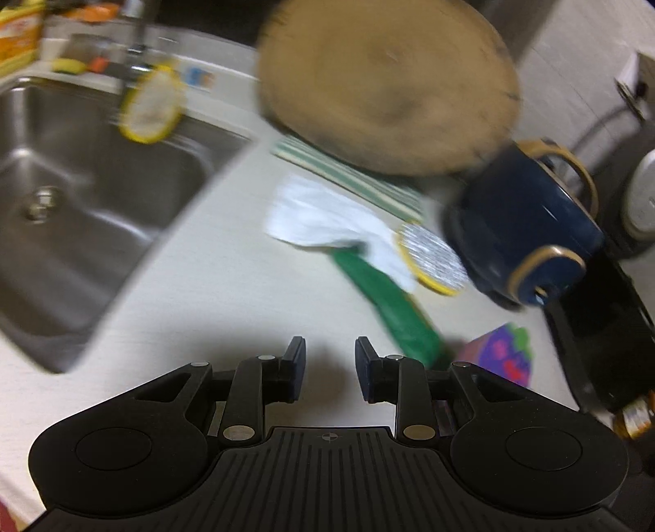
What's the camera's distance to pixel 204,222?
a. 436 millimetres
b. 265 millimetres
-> b. 265 millimetres
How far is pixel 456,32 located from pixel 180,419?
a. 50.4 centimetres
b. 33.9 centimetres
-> a. 50.4 centimetres
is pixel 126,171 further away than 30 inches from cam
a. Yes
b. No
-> b. No
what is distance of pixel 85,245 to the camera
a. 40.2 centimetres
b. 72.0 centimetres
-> a. 40.2 centimetres
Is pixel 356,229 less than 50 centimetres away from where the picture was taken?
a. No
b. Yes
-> b. Yes
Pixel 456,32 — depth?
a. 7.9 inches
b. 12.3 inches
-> b. 12.3 inches
